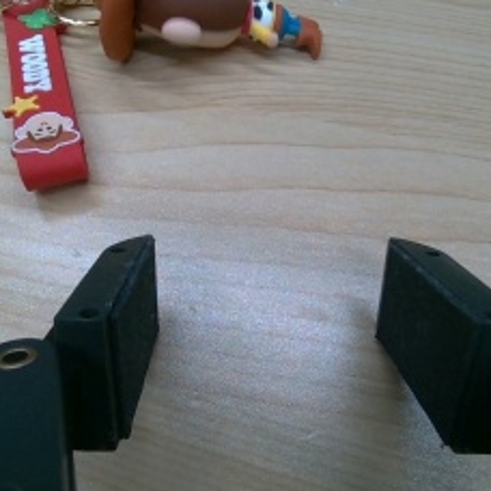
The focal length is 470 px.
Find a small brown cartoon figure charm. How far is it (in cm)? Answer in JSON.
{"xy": [205, 24], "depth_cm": 13.8}
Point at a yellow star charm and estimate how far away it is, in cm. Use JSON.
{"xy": [24, 104], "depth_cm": 13.2}
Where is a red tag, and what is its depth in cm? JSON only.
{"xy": [46, 147], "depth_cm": 12.0}
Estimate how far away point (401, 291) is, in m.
0.087
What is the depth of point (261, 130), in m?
0.140
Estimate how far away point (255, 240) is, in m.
0.122
